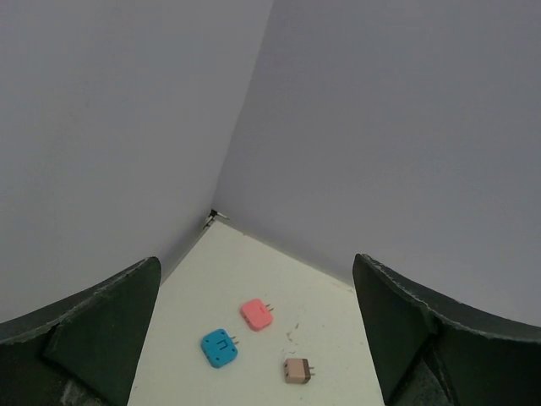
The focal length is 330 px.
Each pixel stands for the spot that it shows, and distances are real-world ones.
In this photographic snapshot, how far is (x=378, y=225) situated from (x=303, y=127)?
30.7cm

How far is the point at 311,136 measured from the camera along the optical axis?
76.6 cm

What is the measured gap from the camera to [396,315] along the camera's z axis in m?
0.099

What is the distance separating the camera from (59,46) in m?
0.270

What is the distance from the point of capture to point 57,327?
76 millimetres

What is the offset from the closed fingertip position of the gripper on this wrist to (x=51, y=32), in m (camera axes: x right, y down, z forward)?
(-0.170, -0.161, 0.110)

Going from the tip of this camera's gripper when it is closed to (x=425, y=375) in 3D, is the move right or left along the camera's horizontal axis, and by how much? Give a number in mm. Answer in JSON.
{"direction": "right", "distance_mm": 46}

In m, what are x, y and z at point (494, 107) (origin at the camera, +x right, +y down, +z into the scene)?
(0.417, -0.186, 0.620)

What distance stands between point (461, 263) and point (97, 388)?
0.883m

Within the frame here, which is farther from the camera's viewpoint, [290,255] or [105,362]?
[290,255]

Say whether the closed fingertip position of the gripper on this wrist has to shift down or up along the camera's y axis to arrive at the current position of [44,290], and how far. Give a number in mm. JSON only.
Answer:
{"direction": "down", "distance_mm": 80}

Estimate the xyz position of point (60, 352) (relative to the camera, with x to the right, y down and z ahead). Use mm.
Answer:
(-51, 35, 77)

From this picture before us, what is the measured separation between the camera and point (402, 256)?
85.1 cm

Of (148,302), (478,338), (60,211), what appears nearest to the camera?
(478,338)

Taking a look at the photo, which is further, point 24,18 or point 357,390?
point 357,390

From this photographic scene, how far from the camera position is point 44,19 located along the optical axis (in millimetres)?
249

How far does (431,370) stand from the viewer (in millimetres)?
79

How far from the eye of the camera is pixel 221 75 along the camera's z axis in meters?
0.594

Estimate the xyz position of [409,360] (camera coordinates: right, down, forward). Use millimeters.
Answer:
(37, 43, 90)

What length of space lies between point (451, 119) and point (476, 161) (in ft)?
0.351

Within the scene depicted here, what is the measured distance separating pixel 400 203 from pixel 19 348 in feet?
2.604

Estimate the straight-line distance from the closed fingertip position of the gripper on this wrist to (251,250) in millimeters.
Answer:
742

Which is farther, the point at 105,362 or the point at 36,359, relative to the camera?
the point at 105,362

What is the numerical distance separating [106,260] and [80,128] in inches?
10.11

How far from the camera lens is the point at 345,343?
2.462 ft

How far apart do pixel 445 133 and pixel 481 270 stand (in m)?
0.369

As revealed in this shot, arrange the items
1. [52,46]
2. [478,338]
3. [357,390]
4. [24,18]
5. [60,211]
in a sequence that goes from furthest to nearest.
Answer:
[357,390]
[60,211]
[52,46]
[24,18]
[478,338]
